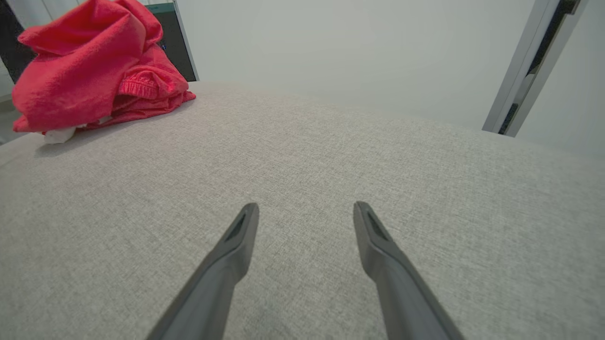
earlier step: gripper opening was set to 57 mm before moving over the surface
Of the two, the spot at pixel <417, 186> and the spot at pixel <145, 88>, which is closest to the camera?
The spot at pixel <417, 186> sits closer.

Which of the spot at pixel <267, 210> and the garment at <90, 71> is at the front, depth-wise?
Closer: the spot at pixel <267, 210>

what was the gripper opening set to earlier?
57 mm

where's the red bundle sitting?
it's on top of the light grey surface, over at the far left.

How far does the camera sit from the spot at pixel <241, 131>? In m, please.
Roughly 0.256m.

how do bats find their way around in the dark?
most of them use echolocation, making high-pitched sounds and listening for the echoes.

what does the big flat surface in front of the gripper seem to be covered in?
woven fabric

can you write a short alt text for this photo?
a robot gripper's two fingers reach over a wide, mostly empty surface with a crumpled bundle in the far corner.

